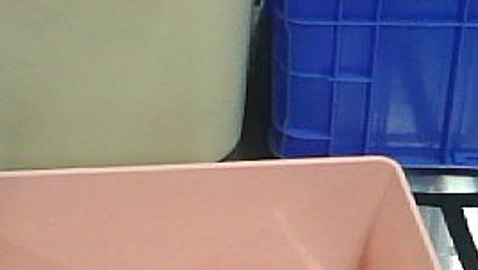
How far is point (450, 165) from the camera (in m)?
0.713
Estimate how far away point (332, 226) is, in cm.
58.0
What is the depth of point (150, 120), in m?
0.684
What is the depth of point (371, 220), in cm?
57.9
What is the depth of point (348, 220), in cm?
57.9
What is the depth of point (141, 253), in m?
0.578
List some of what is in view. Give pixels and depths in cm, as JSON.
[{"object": "cream plastic basket", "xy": [150, 65], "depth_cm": 66.3}]
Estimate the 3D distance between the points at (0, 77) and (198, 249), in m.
0.201
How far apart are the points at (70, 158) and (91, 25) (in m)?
0.119
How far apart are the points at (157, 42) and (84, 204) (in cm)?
14.3
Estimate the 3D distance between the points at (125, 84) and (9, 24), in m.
0.098
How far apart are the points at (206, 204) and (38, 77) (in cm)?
17.5
